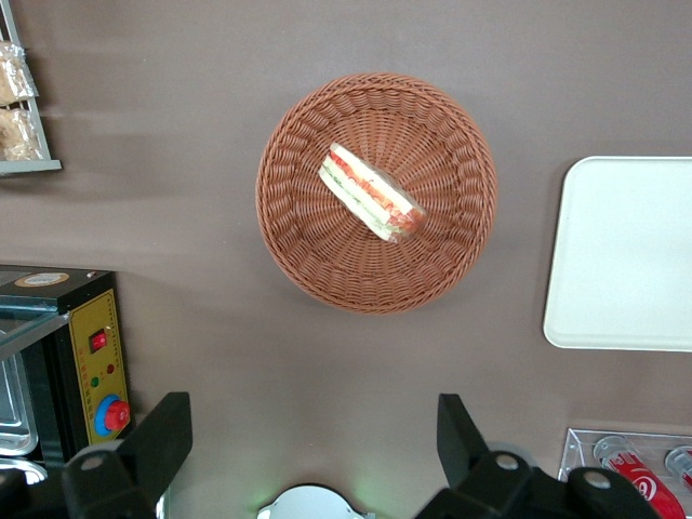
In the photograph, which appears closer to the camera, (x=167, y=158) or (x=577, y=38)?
(x=577, y=38)

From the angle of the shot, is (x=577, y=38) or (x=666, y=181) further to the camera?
(x=666, y=181)

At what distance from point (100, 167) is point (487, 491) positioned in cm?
64.9

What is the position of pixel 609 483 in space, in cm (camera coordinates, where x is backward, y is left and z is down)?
(-9.3, -5.8, 4.9)

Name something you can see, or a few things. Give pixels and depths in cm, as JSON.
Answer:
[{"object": "yellow panel", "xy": [100, 366], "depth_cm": 60.1}, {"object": "basket", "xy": [293, 250], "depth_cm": 56.0}, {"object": "sandwich", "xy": [371, 193], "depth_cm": 46.9}, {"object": "tray", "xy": [626, 254], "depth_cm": 56.0}]

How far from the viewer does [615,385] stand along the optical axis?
61.6 centimetres

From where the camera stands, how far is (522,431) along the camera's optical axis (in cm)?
65.0

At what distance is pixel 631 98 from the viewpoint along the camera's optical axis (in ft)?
1.67

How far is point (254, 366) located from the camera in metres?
0.65

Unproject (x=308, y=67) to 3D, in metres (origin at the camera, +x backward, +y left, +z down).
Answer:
(-0.528, 0.051, -0.250)

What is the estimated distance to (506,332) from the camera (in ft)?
1.99

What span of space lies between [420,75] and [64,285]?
54.1cm

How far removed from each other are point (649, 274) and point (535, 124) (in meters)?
0.26

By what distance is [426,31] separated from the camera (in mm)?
506

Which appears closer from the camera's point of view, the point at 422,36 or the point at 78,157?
the point at 422,36

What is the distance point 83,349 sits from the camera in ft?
1.85

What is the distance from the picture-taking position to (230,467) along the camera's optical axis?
71.1 cm

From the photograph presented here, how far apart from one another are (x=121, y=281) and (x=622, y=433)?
796 millimetres
